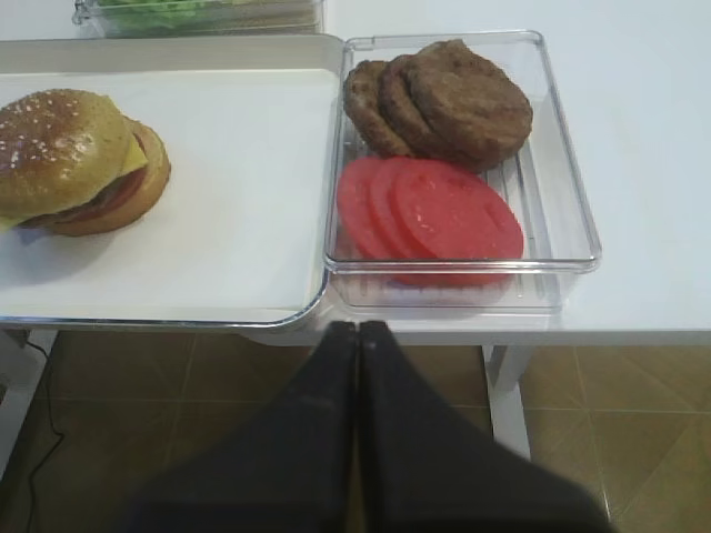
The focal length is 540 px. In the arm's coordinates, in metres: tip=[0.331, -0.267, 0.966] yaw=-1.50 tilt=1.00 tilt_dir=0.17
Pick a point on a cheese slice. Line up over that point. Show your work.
Cheese slice: at (134, 160)
Going straight down, the gripper lands at: (405, 518)
Gap right in the image ≈ -0.152 m
Gap up in the image ≈ 0.192 m
Image right, in the arm's axes = (cos(yaw), sin(yaw)) = (cos(-1.50), sin(-1.50)) = (0.071, -0.997)
Image up, in the arm's axes = (-sin(yaw), cos(yaw)) = (0.997, 0.071)
Move = gap right × image right + gap up × image up = -0.152 × (0.071, -0.997) + 0.192 × (0.997, 0.071) = (0.181, 0.165) m
Goal = tip + move = (0.331, -0.267) + (0.181, 0.165) = (0.512, -0.102) m
Length of the move = √(0.181² + 0.165²) = 0.245 m
Lined up to begin with (within 0.02 m)? 0.245 ≥ 0.02, so no
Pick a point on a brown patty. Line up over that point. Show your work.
Brown patty: at (379, 136)
Going straight down, the gripper lands at: (405, 518)
Gap right in the image ≈ -0.004 m
Gap up in the image ≈ 0.200 m
Image right, in the arm's axes = (cos(yaw), sin(yaw)) = (cos(-1.50), sin(-1.50)) = (0.071, -0.997)
Image up, in the arm's axes = (-sin(yaw), cos(yaw)) = (0.997, 0.071)
Move = gap right × image right + gap up × image up = -0.004 × (0.071, -0.997) + 0.200 × (0.997, 0.071) = (0.199, 0.018) m
Goal = tip + move = (0.331, -0.267) + (0.199, 0.018) = (0.530, -0.249) m
Length of the move = √(0.199² + 0.018²) = 0.200 m
Lined up to begin with (within 0.02 m)? 0.200 ≥ 0.02, so no
